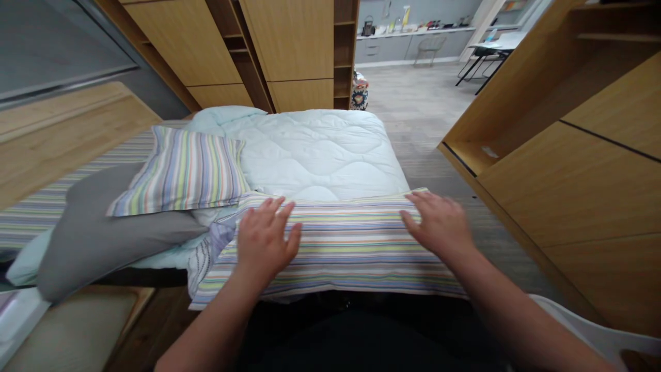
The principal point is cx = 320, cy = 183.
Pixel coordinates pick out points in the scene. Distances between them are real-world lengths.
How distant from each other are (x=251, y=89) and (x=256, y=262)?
2101 mm

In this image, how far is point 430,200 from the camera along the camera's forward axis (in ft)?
1.116

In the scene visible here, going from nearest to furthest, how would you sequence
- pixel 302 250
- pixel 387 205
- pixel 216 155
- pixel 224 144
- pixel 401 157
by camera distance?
pixel 302 250 → pixel 387 205 → pixel 216 155 → pixel 224 144 → pixel 401 157

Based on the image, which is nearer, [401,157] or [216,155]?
[216,155]

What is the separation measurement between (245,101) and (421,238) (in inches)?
86.45

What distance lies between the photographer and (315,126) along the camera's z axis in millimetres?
1160

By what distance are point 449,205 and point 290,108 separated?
6.327 ft

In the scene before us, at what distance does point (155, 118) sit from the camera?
4.444ft

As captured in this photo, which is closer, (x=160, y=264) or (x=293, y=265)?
(x=293, y=265)

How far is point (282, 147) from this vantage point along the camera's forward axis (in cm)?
99.4

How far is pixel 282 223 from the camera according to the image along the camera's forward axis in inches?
10.90

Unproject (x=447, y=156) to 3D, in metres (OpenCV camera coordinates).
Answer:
(1.160, -0.326, 1.453)

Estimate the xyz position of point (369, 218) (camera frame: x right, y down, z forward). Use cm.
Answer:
(13.8, 12.8, 44.5)

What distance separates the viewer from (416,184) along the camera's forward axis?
131.3cm

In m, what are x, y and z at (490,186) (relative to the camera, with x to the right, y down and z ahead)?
(1.176, 0.022, 1.097)

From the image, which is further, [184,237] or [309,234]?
[184,237]

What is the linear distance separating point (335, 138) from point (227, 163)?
2.160 feet

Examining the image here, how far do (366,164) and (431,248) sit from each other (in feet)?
2.070

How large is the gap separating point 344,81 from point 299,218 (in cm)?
201.5

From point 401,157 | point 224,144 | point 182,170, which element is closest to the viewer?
point 182,170

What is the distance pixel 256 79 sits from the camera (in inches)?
61.02

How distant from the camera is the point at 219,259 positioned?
1.465ft

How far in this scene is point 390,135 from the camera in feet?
6.062
